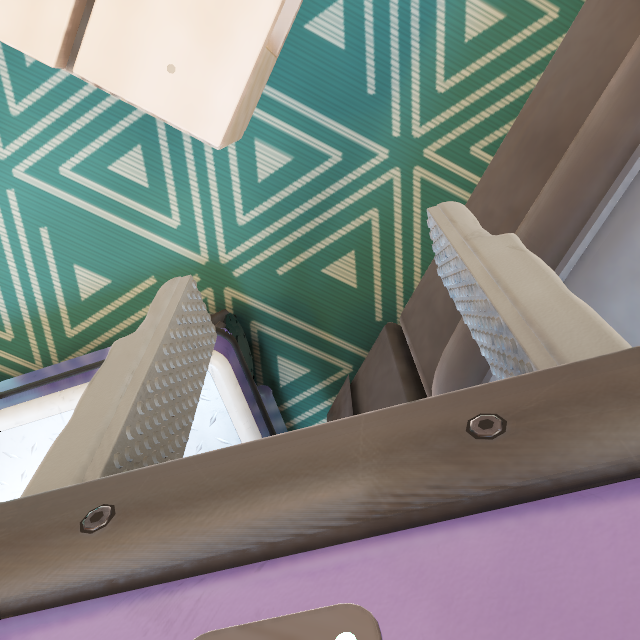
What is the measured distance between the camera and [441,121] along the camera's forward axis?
67.0 centimetres

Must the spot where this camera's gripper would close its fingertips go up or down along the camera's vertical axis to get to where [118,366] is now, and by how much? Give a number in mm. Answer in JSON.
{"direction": "down", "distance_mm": 26}

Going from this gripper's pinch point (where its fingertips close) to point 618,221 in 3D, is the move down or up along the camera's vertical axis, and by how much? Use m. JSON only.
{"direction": "up", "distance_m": 0.036}

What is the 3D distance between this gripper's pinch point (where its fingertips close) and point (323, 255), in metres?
0.548

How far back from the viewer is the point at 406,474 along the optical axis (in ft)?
0.212

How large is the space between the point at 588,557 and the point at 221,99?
1.274ft

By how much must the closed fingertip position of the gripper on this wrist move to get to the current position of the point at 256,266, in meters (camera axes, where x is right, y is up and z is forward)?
(-0.081, 0.054, 0.549)

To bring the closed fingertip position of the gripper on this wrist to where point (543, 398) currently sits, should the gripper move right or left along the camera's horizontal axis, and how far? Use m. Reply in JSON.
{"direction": "right", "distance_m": 0.028}

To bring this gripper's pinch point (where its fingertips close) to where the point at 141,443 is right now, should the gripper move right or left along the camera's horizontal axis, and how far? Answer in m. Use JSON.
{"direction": "left", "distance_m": 0.036}

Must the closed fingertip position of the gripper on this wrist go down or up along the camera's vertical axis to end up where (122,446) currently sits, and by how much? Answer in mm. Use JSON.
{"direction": "down", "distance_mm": 40}

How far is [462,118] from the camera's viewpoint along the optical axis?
0.669m

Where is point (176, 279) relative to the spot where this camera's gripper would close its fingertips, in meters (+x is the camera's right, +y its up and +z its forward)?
(-0.045, -0.002, -0.005)

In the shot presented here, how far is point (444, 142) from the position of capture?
0.679 meters

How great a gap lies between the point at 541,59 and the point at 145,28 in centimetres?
47.1

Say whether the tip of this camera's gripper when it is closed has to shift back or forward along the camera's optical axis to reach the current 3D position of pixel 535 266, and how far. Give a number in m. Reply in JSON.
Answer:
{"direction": "back", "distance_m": 0.064}

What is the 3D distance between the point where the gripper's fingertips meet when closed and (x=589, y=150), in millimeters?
221

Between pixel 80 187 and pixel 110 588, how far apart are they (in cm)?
71.5

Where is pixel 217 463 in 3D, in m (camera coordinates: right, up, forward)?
(-0.014, -0.019, 0.076)

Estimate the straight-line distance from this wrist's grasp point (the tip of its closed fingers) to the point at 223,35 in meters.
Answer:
0.261

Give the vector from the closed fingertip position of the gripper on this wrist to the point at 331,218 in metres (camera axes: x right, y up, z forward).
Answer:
(0.016, 0.113, 0.526)
